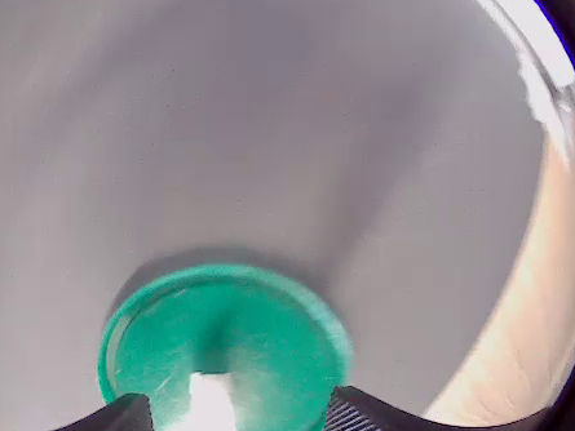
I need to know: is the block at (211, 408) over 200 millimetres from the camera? nope
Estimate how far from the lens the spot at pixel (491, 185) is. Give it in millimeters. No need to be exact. 129 millimetres
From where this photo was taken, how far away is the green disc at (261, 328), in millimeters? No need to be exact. 108 millimetres
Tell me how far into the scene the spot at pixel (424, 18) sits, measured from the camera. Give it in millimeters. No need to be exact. 122 millimetres
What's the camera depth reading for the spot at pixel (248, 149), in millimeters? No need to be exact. 108 millimetres
